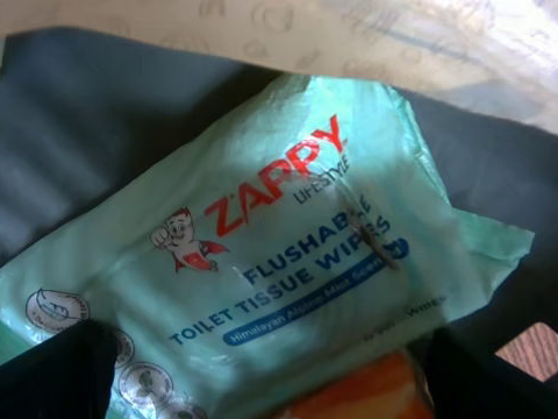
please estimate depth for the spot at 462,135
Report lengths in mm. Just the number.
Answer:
97
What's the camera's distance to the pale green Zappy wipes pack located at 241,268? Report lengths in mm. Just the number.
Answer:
85
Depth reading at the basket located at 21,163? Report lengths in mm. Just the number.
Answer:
88
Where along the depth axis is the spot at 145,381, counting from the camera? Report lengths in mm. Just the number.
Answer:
92
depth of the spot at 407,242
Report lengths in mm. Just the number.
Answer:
86
